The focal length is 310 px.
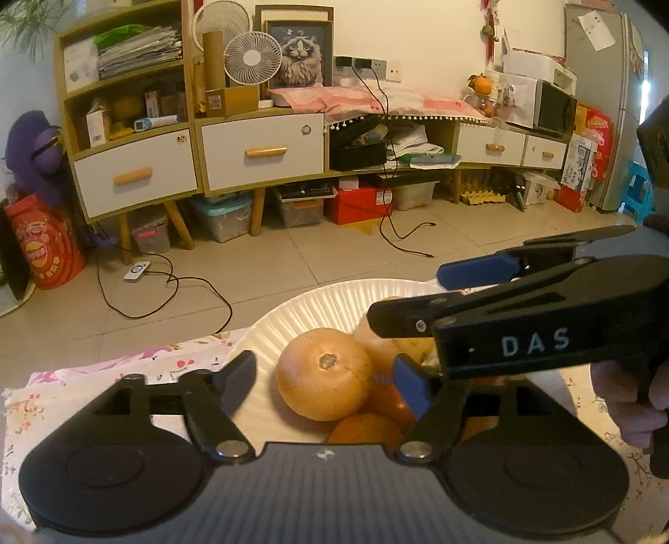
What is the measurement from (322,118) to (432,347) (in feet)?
2.83

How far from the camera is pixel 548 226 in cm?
118.6

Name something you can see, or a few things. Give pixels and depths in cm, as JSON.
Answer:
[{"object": "low cabinet", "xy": [259, 151], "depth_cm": 83.1}, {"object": "round tan fruit", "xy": [324, 379], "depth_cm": 14.6}]

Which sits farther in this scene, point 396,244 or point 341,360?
point 396,244

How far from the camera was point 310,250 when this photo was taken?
962mm

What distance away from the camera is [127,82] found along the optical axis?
25.26 inches

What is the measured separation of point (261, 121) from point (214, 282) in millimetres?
477

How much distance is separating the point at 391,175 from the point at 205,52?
0.77 metres

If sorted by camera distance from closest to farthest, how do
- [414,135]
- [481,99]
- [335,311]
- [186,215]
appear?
[335,311]
[186,215]
[414,135]
[481,99]

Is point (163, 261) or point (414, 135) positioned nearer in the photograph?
point (163, 261)

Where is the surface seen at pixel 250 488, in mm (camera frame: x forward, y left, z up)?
(46, 13, -36)

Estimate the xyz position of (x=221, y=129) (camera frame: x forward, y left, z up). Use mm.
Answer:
(757, 287, 436)

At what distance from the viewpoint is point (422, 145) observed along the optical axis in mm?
1043

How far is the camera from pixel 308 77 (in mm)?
968

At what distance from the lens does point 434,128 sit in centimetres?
107.5

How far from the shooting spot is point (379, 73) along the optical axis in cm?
104.6

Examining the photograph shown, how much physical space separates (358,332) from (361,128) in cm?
88.7

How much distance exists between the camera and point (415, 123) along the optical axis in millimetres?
1035
